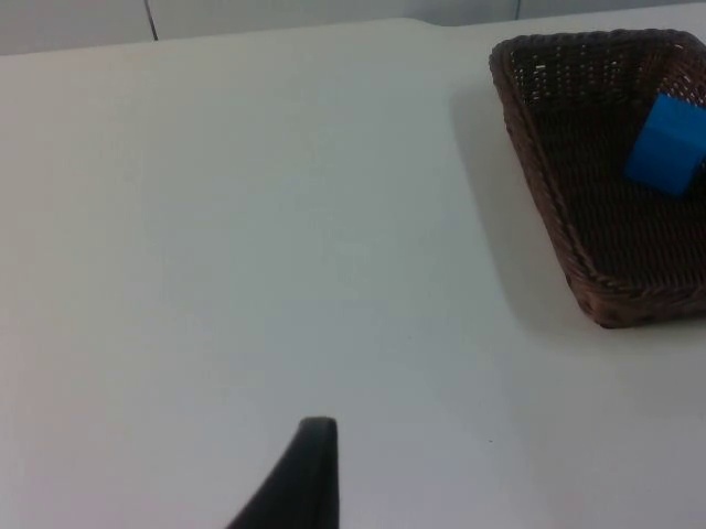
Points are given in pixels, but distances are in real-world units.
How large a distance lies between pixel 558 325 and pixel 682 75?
0.912ft

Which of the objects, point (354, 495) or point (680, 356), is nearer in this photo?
point (354, 495)

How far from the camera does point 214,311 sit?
19.13 inches

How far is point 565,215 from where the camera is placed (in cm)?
45.5

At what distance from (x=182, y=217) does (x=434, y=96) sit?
27.2 cm

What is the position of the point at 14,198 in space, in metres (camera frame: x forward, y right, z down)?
(0.562, -0.282, -0.064)

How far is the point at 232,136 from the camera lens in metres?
0.62

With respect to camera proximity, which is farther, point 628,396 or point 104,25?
point 104,25

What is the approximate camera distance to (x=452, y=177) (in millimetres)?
579

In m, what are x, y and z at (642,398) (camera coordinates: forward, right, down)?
(0.440, 0.184, 0.079)

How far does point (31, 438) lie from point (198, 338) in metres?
0.12

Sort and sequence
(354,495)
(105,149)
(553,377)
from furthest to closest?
1. (105,149)
2. (553,377)
3. (354,495)

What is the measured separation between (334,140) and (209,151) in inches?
4.42

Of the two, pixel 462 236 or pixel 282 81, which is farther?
pixel 282 81

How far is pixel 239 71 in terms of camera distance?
0.68 meters

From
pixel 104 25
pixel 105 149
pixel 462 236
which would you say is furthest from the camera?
pixel 104 25

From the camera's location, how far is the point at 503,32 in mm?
730

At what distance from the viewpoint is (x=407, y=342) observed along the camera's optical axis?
1.535ft

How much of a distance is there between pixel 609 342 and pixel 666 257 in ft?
0.29

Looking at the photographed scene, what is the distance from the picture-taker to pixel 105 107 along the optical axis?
2.114 feet

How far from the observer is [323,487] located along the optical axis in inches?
5.13

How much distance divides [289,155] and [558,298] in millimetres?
262

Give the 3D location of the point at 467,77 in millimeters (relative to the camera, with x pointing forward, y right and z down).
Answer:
(676, 109, -198)
